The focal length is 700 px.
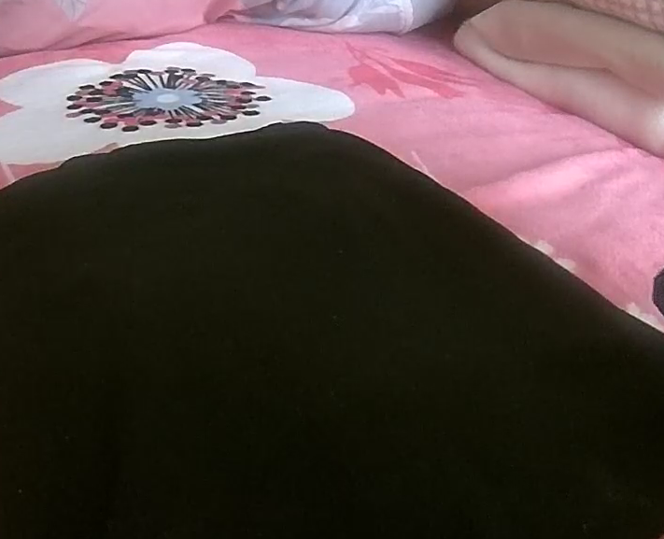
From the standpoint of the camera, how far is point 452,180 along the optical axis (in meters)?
0.39

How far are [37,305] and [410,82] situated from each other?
40.9 centimetres

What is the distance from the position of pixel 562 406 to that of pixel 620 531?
45mm

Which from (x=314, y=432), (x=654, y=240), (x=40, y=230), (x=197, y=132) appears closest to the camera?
(x=314, y=432)

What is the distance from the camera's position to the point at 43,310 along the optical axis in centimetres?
22.4

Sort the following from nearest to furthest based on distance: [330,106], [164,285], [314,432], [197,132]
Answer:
1. [314,432]
2. [164,285]
3. [197,132]
4. [330,106]

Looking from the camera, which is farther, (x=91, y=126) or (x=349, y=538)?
(x=91, y=126)

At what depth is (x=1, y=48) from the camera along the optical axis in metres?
0.52

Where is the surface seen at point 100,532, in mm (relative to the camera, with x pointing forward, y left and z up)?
(151, 55, -61)

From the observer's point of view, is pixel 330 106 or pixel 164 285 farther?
pixel 330 106

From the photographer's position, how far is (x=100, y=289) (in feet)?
0.77

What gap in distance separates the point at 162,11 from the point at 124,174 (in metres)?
0.31

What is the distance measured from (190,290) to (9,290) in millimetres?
68

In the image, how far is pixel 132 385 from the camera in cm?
19.4

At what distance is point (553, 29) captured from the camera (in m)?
0.56

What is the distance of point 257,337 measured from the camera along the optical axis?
0.712 ft

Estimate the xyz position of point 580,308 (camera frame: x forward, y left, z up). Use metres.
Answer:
(0.247, -0.091, -0.011)

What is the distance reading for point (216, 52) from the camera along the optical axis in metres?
0.56

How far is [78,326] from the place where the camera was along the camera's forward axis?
217mm

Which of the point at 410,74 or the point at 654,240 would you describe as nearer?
the point at 654,240

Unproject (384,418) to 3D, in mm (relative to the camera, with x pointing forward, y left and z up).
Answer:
(192, -15, -41)

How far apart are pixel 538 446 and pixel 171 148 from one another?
23.1cm

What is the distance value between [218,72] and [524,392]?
1.298 feet
